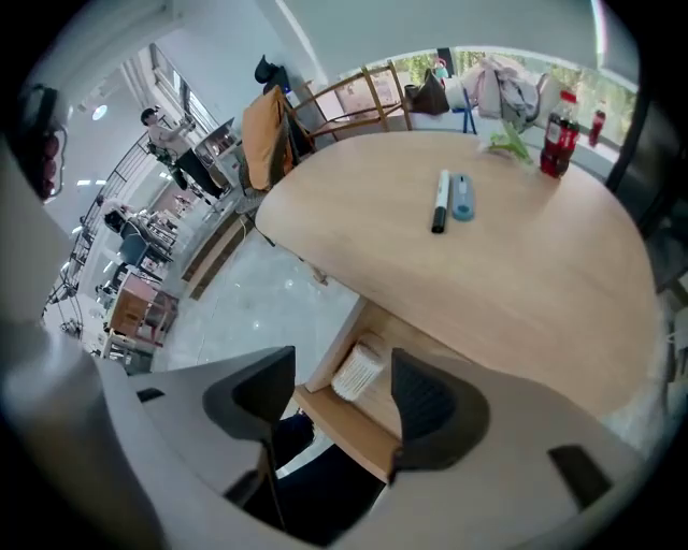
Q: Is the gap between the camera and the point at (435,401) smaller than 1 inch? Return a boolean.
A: False
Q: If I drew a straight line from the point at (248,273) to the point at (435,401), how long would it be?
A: Approx. 53.4 inches.
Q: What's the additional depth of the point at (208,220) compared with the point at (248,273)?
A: Approx. 24.2 inches.
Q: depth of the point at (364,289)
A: Approx. 7.9 inches.
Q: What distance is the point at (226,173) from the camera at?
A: Approx. 69.4 inches.
